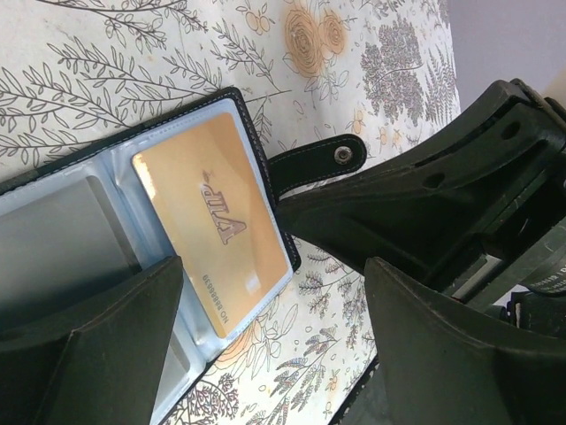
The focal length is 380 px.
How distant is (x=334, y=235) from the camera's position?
0.622ft

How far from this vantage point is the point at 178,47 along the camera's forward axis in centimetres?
16.2

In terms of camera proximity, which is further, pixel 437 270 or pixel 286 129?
pixel 286 129

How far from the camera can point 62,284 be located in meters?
0.113

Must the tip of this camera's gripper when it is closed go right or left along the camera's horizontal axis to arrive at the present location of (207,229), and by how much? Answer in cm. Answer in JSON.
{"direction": "left", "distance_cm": 2.8}

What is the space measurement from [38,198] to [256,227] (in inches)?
3.67

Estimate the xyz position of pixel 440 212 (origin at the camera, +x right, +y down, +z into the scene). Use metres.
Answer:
(0.069, 0.000, 0.167)

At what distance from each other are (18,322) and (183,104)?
10.2cm

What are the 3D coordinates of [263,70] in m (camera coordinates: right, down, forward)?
(-0.010, -0.077, 0.206)

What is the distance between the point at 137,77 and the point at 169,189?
0.151ft

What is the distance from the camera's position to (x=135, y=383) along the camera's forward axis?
3.94 inches

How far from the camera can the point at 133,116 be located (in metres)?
0.144

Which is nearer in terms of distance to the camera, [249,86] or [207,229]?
[207,229]

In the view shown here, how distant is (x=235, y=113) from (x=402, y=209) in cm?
8.7

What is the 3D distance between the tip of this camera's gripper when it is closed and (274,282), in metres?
0.045

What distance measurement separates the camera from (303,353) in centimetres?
22.4

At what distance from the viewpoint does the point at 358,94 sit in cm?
29.2

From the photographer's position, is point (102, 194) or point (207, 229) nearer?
point (102, 194)

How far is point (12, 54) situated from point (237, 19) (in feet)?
0.357

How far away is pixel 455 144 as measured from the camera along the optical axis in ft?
0.540

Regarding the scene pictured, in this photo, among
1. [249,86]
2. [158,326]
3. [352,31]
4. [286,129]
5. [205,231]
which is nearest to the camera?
[158,326]

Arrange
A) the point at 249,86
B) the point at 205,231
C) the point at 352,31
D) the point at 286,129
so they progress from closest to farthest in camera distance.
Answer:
1. the point at 205,231
2. the point at 249,86
3. the point at 286,129
4. the point at 352,31

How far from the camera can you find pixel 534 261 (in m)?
0.149

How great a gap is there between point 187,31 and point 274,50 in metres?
0.062

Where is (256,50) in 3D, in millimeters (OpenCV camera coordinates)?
(-14, -86, 202)

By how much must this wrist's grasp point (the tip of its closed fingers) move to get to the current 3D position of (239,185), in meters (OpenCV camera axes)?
(-0.016, -0.033, 0.024)

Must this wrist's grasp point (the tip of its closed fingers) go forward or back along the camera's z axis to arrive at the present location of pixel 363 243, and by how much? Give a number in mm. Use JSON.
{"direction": "forward", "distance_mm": 39}
